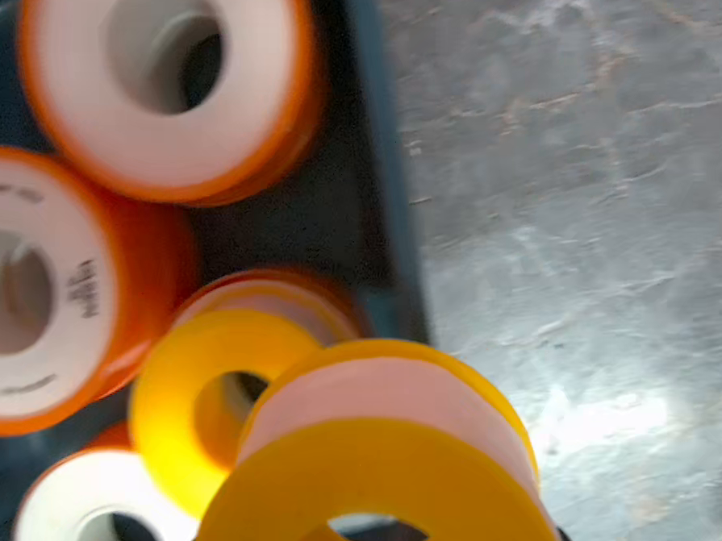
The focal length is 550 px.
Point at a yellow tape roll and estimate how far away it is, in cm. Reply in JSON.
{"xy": [186, 429], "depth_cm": 14.1}
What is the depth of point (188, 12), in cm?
13.9
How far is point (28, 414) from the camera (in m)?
0.141
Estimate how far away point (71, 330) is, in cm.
13.9
